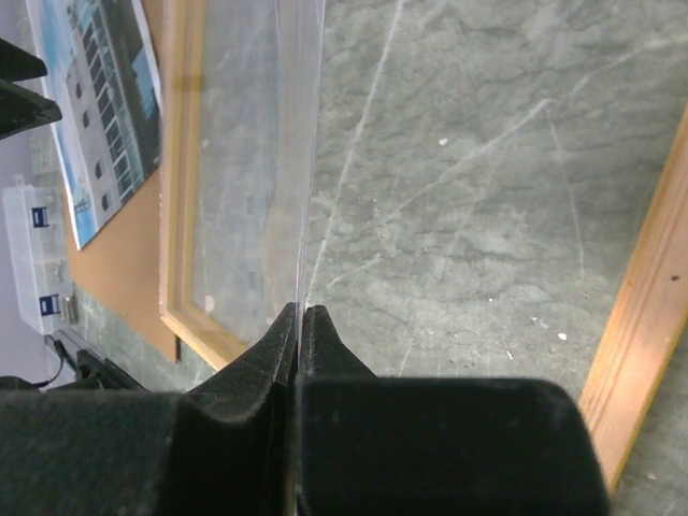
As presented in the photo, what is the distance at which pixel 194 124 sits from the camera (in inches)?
13.72

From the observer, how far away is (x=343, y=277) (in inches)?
10.49

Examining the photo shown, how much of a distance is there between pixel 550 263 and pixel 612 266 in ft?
0.070

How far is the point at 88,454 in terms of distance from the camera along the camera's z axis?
0.098 feet

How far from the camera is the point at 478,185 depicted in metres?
0.203

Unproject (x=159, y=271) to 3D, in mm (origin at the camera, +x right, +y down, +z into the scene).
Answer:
(-170, 12, 423)

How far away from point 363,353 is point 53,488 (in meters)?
0.240

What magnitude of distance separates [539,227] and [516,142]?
0.116 ft

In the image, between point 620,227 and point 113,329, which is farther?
point 113,329

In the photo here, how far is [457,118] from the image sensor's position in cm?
20.6

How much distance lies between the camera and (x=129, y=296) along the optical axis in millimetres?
482

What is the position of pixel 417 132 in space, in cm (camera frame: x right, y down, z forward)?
(3.4, -5.9, 22.0)

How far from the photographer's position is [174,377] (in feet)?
1.445

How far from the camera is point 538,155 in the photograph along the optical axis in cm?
18.5

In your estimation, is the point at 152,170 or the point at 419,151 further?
the point at 152,170

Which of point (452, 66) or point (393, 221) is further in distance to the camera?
point (393, 221)

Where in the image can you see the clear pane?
(254, 161)

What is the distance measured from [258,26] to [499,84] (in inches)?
6.63
